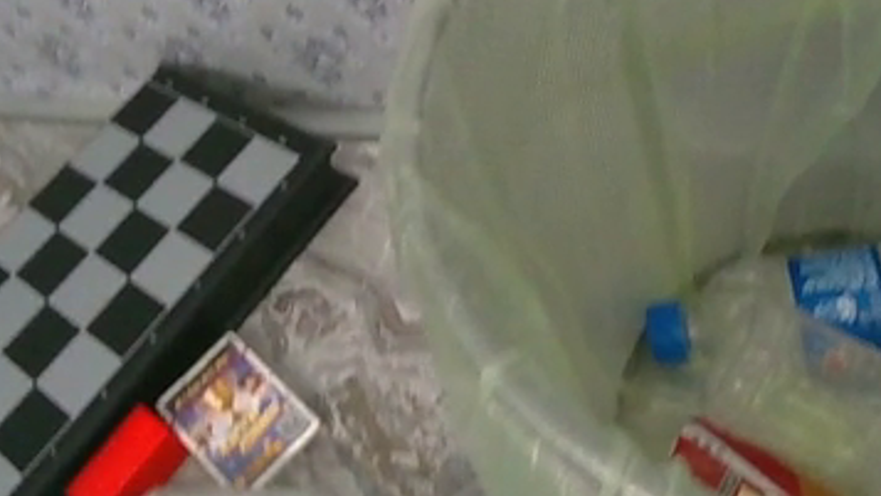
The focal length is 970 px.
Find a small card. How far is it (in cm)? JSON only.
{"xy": [240, 410], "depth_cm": 53.6}
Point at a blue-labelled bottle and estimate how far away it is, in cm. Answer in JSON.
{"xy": [845, 304], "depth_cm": 43.1}
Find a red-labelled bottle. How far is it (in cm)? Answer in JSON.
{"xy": [753, 477], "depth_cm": 40.0}
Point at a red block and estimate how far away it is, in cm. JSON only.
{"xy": [124, 457], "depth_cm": 52.5}
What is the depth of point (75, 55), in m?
0.742
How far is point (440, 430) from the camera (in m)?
0.517
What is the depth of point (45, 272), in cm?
60.7
